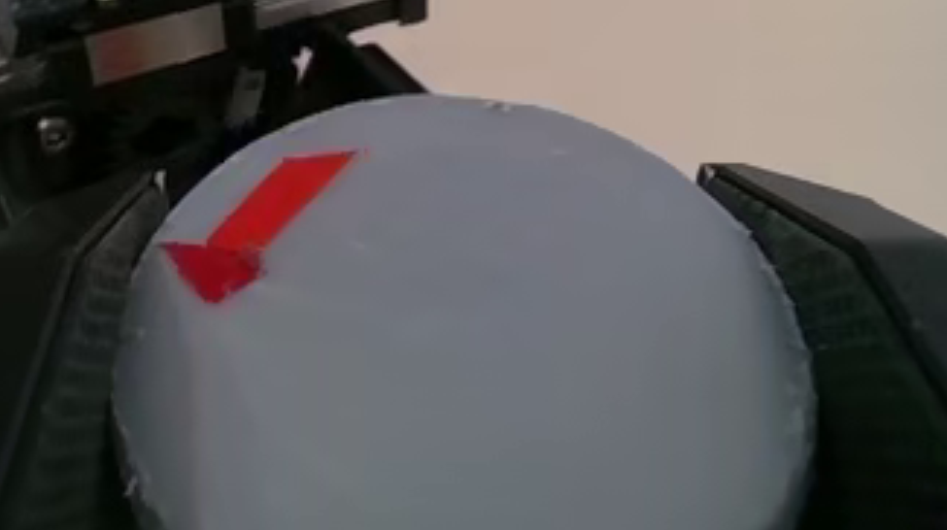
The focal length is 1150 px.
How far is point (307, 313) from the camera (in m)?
0.078
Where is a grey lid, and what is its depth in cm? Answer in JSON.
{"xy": [490, 423], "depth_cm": 7.2}
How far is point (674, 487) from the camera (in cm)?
7.0
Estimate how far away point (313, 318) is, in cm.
7.8
